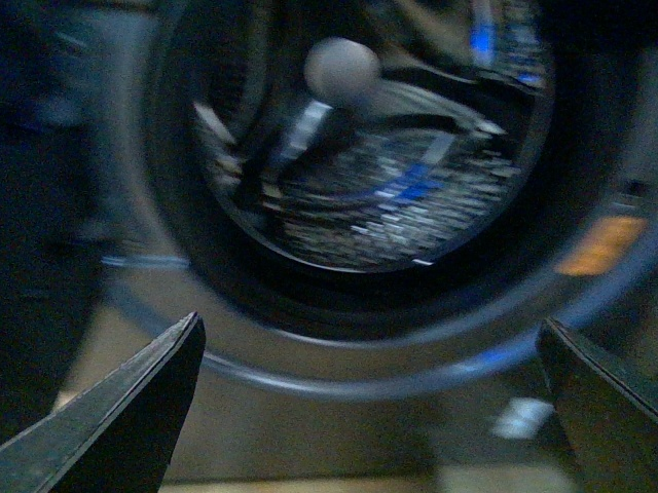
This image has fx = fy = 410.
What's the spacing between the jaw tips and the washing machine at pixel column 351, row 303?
34.2 cm.
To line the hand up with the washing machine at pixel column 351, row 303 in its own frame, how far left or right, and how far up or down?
1.4 cm right, 20.1 cm down.
